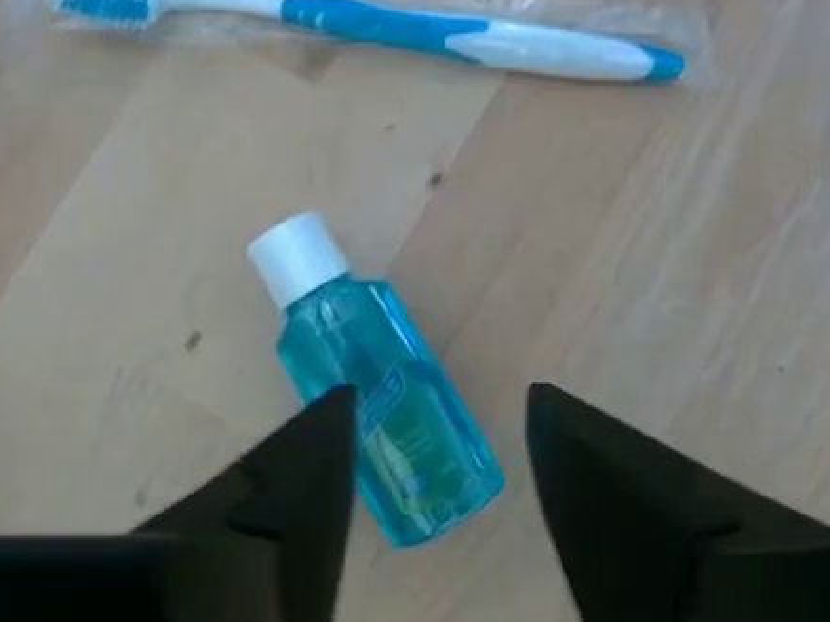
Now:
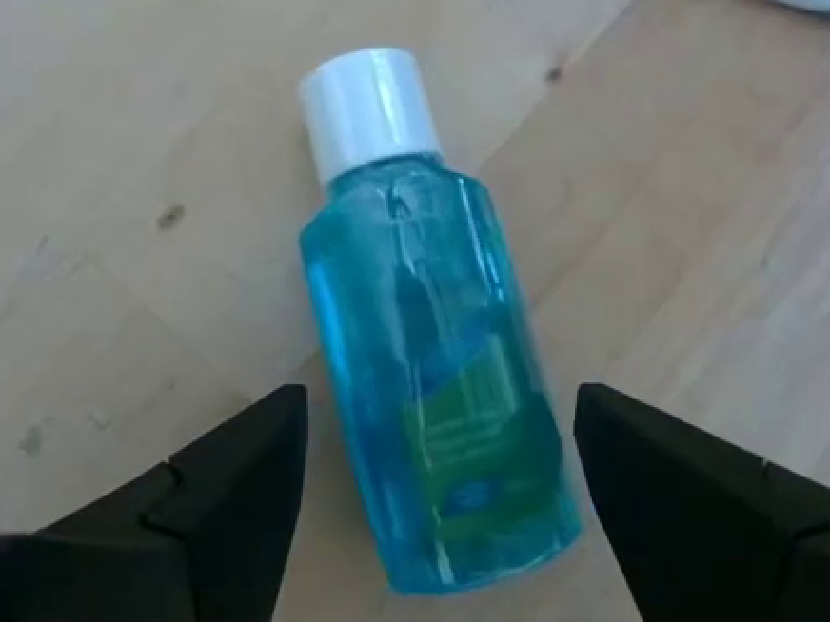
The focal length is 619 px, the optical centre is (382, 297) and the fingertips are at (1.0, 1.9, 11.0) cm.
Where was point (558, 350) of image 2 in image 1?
[467, 376]
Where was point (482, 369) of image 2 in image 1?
[409, 404]
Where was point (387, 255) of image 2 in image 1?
[333, 350]
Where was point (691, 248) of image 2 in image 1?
[560, 280]
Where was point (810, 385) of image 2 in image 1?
[663, 363]
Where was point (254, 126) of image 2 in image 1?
[232, 269]
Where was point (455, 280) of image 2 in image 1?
[379, 354]
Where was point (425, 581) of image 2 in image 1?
[408, 537]
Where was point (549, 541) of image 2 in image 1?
[481, 494]
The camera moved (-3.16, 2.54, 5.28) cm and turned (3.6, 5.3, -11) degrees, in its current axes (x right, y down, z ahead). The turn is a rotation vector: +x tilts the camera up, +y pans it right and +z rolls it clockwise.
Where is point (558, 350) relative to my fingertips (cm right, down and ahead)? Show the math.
Match in image 1: (467, 376)
Lens distortion: small
Without the rotation = (467, 376) rotated by (-3.6, -5.3, 11) degrees = (390, 424)
Parallax in x = 390 - 558 = -168 px
Pixels from centre = 390 - 382 = 8 px
Depth = (focal length * move right - pixels from centre * move ahead) / parallax = (619 * (-3.16) - 8 * 5.28) / (-168) = (-1956.04 - 42.24) / (-168) = -1998.28 / (-168) = 11.9 cm
Right of the camera = (x - centre x) * depth / focal length = (558 - 382) * 11.9 / 619 = 3.4 cm
Down from the camera = (y - centre y) * depth / focal length = (350 - 297) * 11.9 / 619 = 1.0 cm
From the fingertips = (right, down, depth) - fingertips = (3.4, 1.0, 11.9) - (1.0, 1.9, 11.0) = (2.4, -0.9, 0.9) cm
Would the fingertips close on that exact spot? maybe
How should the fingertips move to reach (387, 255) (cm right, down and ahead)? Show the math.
Match in image 1: (333, 350)
Lens distortion: small
Without the rotation = (333, 350) rotated by (-3.6, -5.3, 11) degrees = (261, 374)
Parallax in x = 261 - 387 = -126 px
Pixels from centre = 261 - 382 = -121 px
Depth = (focal length * move right - pixels from centre * move ahead) / parallax = (619 * (-3.16) - (-121) * 5.28) / (-126) = (-1956.04 - (-638.88)) / (-126) = -1317.16 / (-126) = 10.5 cm
Right of the camera = (x - centre x) * depth / focal length = (387 - 382) * 10.5 / 619 = 0.1 cm
Down from the camera = (y - centre y) * depth / focal length = (255 - 297) * 10.5 / 619 = -0.7 cm
From the fingertips = (right, down, depth) - fingertips = (0.1, -0.7, 10.5) - (1.0, 1.9, 11.0) = (-0.9, -2.6, -0.5) cm
Would the fingertips close on that exact spot? no
